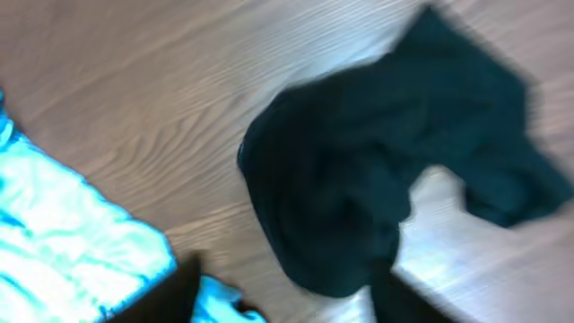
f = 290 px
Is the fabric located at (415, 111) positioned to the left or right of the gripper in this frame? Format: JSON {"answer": "right"}
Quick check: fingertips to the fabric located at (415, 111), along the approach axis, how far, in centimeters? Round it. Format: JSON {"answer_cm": 23}
